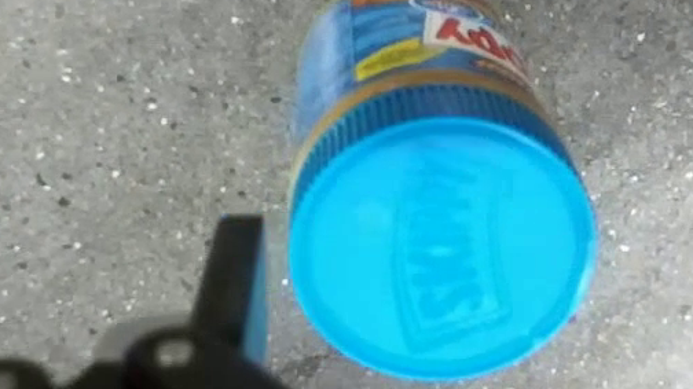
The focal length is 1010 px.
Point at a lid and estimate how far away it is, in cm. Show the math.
Location: (442, 245)
Opposite edges: (289, 248), (594, 248)
Size in pixels = 594 - 289 = 305 px
Real size ≈ 6.9 cm
Distance = focal length * real size / size in pixels = 1010 * 6.9 / 305 = 22.8 cm
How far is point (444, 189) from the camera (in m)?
0.222
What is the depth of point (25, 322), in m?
0.387
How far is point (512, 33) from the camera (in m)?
0.341
